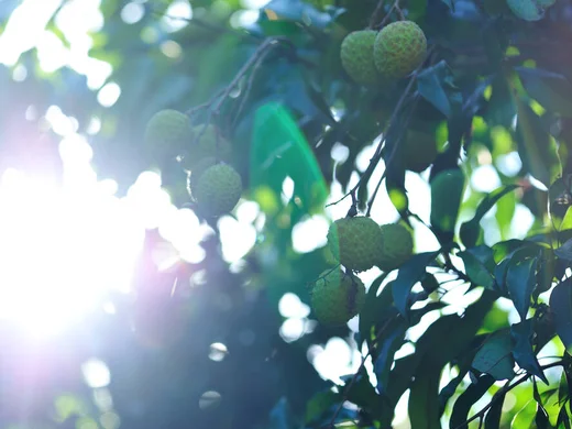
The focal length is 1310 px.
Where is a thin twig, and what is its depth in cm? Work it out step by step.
Location: (381, 143)
Edges: (333, 205), (416, 74)
Size in pixels = sqrt((416 - 333)^2 + (205 - 74)^2) = 155 px
Actual size: about 8.0 cm
Depth = focal length * actual size / size in pixels = 1310 * 8.0 / 155 = 67.6 cm
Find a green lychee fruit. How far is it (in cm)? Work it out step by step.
Location: (399, 48)
Edges: (384, 75), (415, 23)
Size in pixels = sqrt((415 - 384)^2 + (75 - 23)^2) = 61 px
Actual size: about 3.2 cm
Depth = focal length * actual size / size in pixels = 1310 * 3.2 / 61 = 68.7 cm
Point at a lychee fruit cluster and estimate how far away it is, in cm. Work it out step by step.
Location: (196, 161)
Edges: (157, 112), (232, 208)
Size in pixels = sqrt((232 - 157)^2 + (208 - 112)^2) = 122 px
Actual size: about 7.4 cm
Depth = focal length * actual size / size in pixels = 1310 * 7.4 / 122 = 79.5 cm
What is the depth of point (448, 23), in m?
0.75
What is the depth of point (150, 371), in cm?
92.4
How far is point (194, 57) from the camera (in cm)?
88.2
